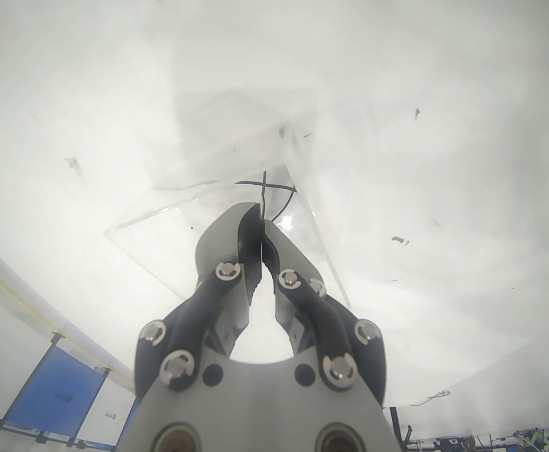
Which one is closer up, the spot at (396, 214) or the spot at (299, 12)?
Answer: The spot at (299, 12), by the look of it.
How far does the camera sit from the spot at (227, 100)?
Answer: 9.9 centimetres from the camera.
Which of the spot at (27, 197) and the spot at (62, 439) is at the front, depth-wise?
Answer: Should be the spot at (27, 197).
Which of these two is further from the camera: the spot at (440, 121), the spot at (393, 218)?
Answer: The spot at (393, 218) is deeper.
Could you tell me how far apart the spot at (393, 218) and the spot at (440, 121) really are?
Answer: It comes to 5.7 centimetres.
